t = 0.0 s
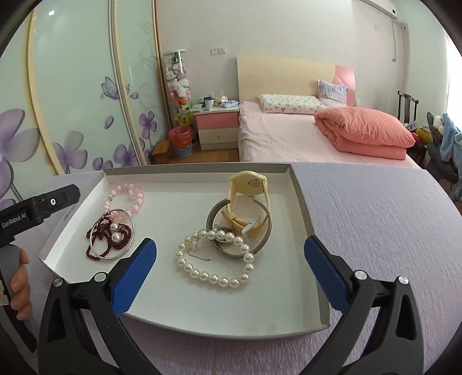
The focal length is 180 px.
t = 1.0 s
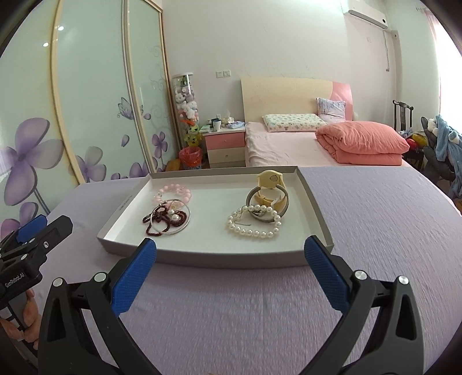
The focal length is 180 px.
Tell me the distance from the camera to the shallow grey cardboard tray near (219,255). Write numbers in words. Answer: Seven inches
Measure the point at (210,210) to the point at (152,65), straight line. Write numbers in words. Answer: Seventy-six inches
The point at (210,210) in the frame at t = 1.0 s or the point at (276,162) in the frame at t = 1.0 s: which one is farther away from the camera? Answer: The point at (276,162) in the frame at t = 1.0 s
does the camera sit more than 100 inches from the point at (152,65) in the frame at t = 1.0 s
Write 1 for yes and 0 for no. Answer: 0
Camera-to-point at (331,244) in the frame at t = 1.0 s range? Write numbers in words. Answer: Seven inches
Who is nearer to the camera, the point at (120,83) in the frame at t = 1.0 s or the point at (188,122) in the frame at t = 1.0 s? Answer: The point at (120,83) in the frame at t = 1.0 s
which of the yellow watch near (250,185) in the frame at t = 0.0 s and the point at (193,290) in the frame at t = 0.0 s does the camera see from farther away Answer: The yellow watch near (250,185) in the frame at t = 0.0 s
